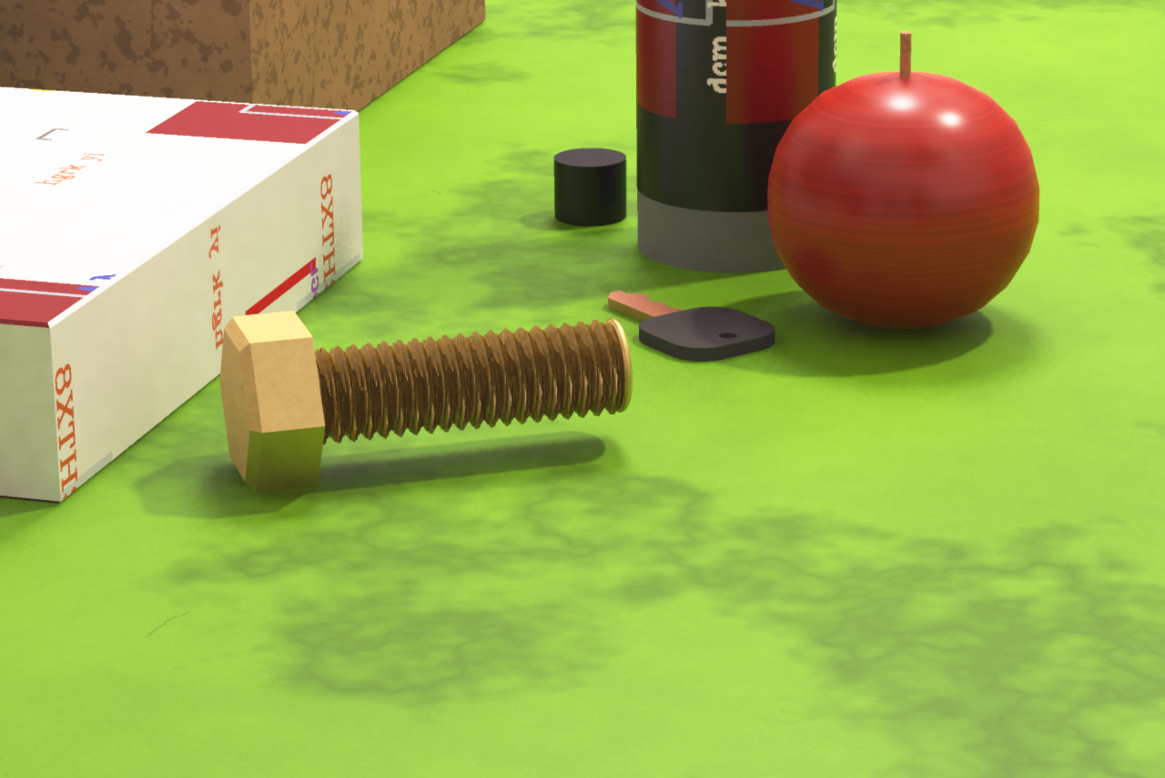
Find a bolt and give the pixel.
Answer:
(401, 387)

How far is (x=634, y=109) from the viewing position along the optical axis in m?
0.999

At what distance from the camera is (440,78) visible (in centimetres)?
103.6

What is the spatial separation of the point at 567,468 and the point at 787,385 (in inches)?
2.73

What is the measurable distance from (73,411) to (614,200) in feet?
0.712

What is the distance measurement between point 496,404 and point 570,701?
0.122 meters

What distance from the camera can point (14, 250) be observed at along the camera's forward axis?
2.434 feet

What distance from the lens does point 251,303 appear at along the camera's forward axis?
79.5 centimetres

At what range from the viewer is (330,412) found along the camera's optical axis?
71.3 cm

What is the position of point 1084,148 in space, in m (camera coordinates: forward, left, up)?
(0.955, -0.134, 0.064)

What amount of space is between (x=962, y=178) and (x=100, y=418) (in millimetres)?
195

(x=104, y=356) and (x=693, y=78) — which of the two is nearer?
(x=104, y=356)

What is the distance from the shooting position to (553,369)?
0.723 m

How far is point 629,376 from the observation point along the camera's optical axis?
72.7 centimetres

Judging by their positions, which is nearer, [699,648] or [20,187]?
[699,648]

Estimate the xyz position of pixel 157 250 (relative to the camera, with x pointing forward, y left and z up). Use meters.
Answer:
(0.743, 0.088, 0.029)

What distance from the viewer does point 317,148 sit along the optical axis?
32.53 inches

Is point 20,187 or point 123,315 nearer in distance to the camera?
point 123,315

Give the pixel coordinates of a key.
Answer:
[694,329]
